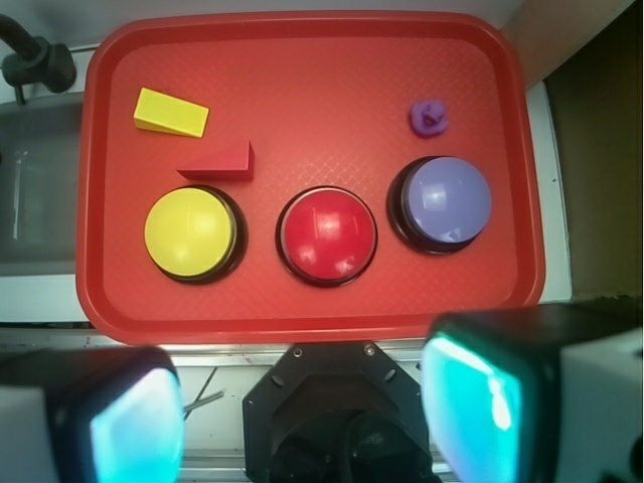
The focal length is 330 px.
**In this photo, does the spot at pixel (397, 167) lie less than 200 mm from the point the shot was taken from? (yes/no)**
no

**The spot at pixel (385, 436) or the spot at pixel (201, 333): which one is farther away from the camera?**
the spot at pixel (201, 333)

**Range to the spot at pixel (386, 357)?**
271 mm

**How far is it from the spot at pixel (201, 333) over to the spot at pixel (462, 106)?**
313 mm

